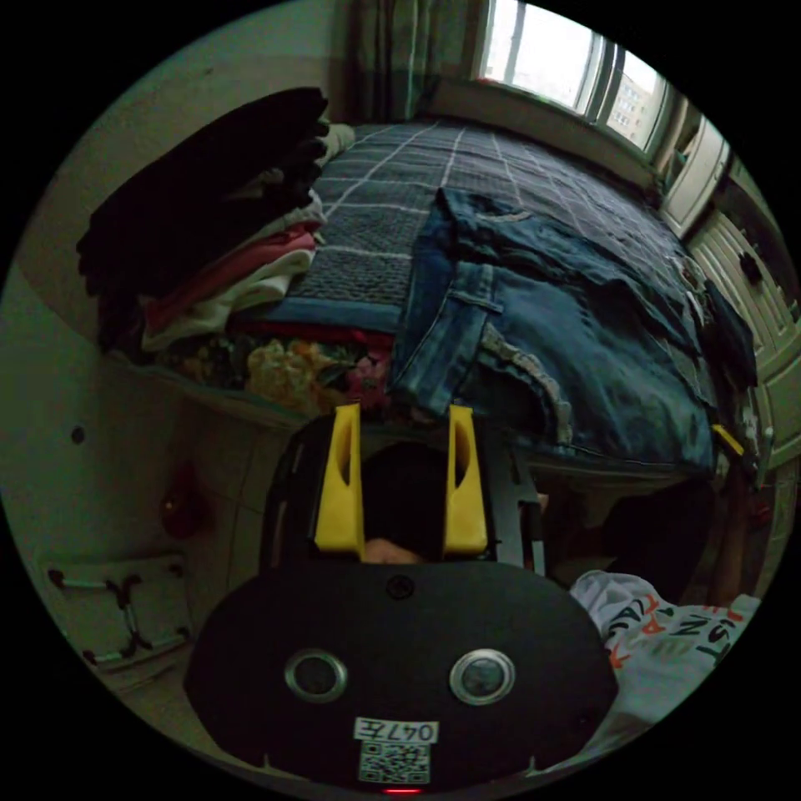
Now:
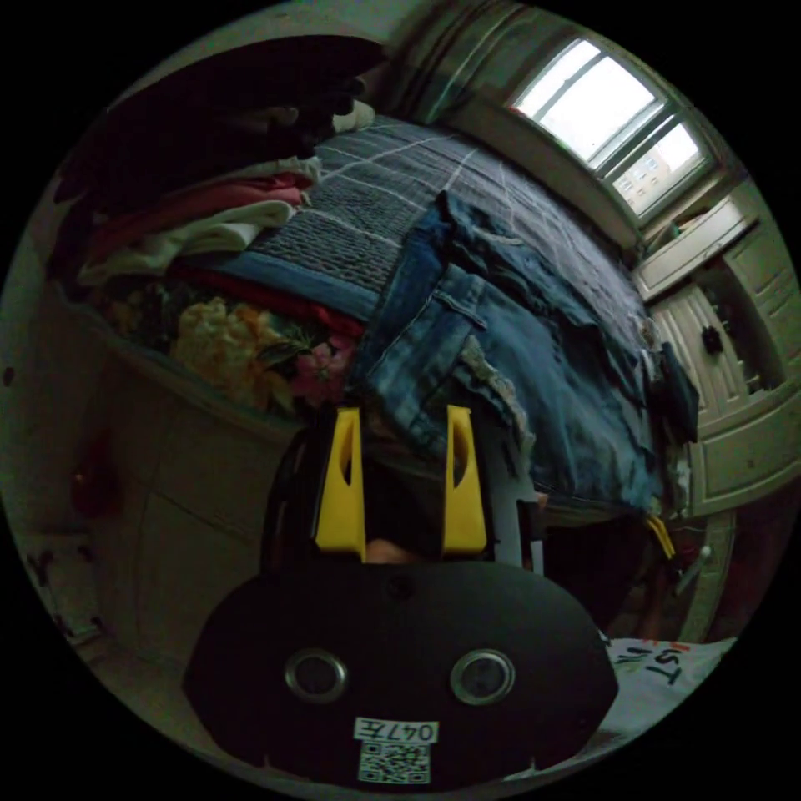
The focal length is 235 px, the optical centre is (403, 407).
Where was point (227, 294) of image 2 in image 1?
[280, 335]
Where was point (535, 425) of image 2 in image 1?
[569, 393]
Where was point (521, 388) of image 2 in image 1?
[548, 359]
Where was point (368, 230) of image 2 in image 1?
[380, 251]
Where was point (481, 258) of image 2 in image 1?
[489, 245]
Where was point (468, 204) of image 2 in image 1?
[467, 193]
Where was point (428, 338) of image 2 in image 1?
[450, 334]
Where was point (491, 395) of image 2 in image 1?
[517, 372]
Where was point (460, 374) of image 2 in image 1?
[484, 359]
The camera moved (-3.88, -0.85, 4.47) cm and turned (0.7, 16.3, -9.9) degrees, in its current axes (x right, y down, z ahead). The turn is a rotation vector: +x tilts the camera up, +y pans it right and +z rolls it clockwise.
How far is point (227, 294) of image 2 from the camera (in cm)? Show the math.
Match in image 1: (280, 335)
Lens distortion: too large to triangulate
Depth by eye ≈ 21.1 cm
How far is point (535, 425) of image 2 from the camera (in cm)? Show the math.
Match in image 1: (569, 393)
Lens distortion: too large to triangulate
Depth by eye ≈ 31.2 cm
